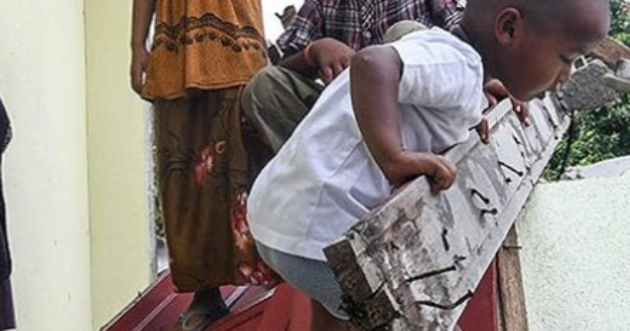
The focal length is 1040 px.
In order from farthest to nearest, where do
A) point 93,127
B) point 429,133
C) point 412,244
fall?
point 93,127 → point 429,133 → point 412,244

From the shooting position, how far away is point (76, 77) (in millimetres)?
5736

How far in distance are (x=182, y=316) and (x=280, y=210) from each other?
4.32ft

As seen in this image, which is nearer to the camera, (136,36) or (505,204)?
(505,204)

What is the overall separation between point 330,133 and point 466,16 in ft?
1.21

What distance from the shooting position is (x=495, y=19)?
190 cm

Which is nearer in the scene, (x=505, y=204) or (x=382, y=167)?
(x=382, y=167)

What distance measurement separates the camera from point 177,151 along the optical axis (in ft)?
10.2

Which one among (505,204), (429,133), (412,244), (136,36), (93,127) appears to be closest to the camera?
(412,244)

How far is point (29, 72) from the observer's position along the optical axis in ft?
15.1

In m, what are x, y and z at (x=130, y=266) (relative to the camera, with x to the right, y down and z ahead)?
(-1.04, 0.57, 6.01)

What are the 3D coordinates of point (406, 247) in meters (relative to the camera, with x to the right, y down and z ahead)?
(0.13, 0.11, 1.47)

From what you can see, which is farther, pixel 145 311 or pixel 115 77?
pixel 115 77

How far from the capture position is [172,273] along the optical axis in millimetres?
3111

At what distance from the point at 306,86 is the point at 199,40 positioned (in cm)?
45

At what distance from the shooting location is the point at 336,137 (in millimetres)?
1821

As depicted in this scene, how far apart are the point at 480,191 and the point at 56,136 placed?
3.56 metres

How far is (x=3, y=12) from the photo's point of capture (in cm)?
418

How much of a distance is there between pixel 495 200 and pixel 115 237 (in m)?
4.22

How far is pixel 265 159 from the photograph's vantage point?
10.1ft

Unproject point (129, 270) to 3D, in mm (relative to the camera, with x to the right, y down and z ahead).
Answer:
(-1049, 591, 6005)

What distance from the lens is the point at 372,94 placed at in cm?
163

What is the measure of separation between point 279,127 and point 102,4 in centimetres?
361
